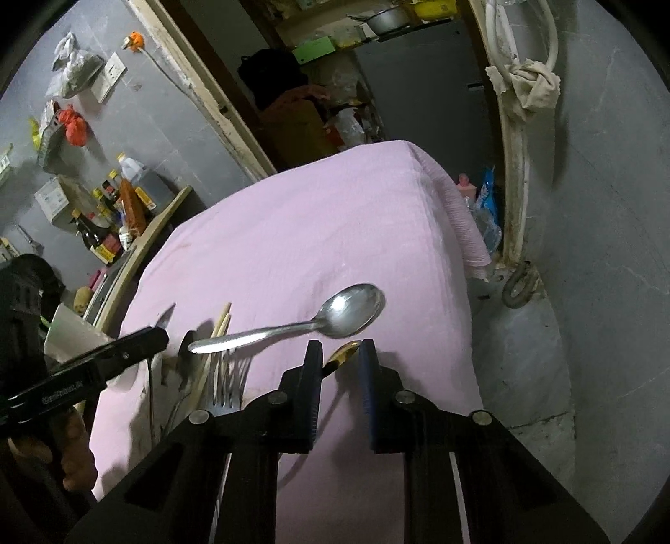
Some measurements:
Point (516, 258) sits 79.8 cm from the camera.
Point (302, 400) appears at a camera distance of 7.9 cm.
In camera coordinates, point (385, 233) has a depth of 19.1 cm.
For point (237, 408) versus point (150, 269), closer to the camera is point (237, 408).
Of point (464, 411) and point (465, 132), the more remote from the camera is point (465, 132).
